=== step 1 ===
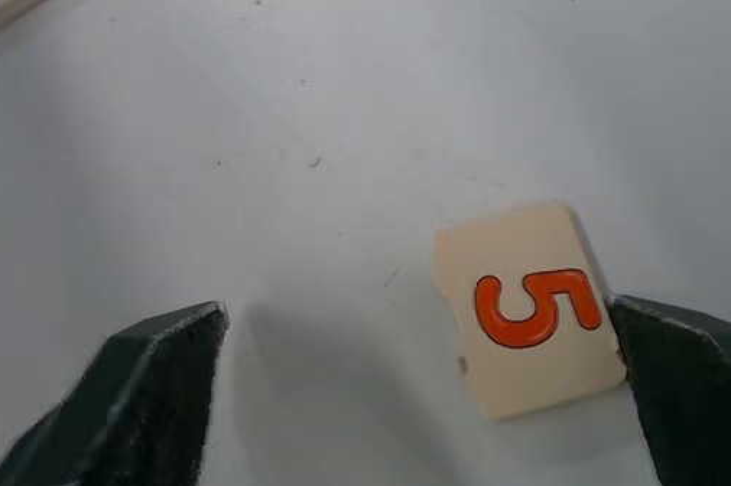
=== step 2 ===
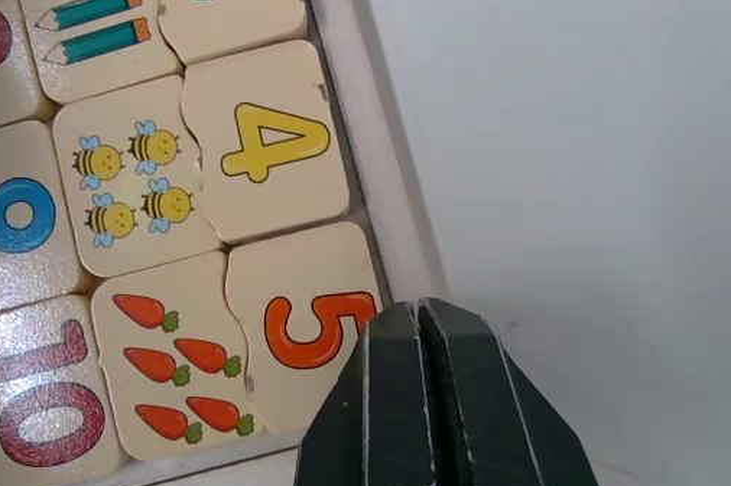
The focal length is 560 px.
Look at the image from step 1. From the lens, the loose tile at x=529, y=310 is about 10.4cm away.
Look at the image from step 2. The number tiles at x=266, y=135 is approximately 2.6cm in width.
